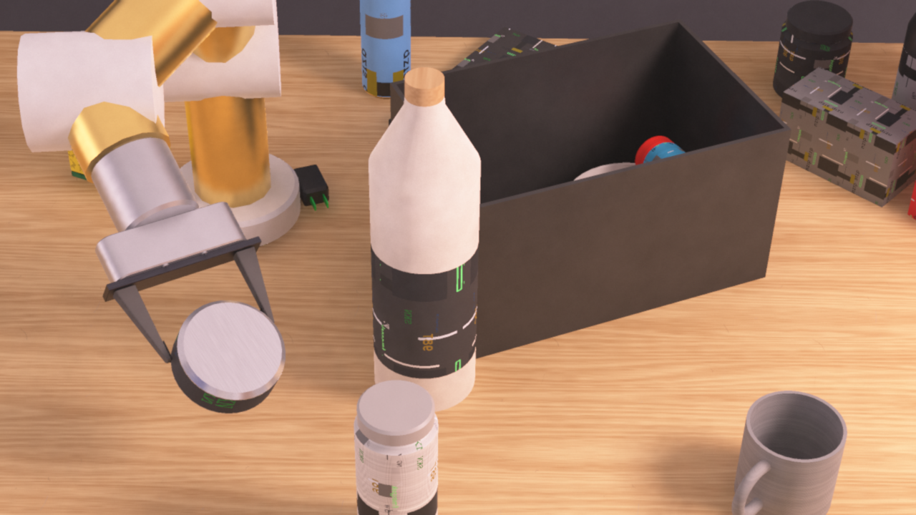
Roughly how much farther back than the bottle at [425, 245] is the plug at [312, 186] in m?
0.33
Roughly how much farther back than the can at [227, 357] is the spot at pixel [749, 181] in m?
0.20
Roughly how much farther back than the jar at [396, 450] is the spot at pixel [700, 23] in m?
0.88
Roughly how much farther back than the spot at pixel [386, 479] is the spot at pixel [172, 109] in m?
0.54
